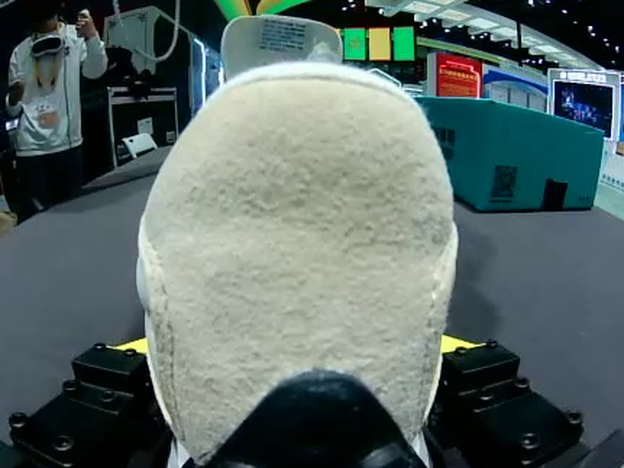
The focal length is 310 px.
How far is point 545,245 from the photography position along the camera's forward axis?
0.258 meters

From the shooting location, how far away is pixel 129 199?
37.4 cm

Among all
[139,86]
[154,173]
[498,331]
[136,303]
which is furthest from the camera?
[139,86]

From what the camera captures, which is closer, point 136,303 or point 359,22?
point 136,303

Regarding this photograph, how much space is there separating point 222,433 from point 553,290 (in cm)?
25.1

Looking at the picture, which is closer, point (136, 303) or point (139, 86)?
point (136, 303)

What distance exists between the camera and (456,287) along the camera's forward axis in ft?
0.666

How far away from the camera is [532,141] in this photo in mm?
311

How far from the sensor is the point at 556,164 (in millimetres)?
329

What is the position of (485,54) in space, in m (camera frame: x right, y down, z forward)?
(4.440, -4.403, 5.814)

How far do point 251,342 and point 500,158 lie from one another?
376mm

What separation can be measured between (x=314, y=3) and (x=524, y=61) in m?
5.572

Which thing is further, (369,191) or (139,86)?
(139,86)

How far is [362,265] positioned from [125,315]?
0.172 metres

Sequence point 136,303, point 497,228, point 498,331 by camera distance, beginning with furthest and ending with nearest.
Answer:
point 497,228
point 136,303
point 498,331

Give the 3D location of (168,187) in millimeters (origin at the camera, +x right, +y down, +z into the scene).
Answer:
(-30, -10, 59)

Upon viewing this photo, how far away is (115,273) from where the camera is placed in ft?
0.679

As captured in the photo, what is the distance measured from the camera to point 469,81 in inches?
235.65

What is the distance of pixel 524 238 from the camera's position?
277 millimetres

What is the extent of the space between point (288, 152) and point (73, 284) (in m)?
0.229

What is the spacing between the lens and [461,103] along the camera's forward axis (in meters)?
0.355

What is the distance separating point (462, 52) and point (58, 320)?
838.4 centimetres

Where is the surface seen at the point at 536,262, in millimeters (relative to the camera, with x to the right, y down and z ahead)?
(209, 29, 228)
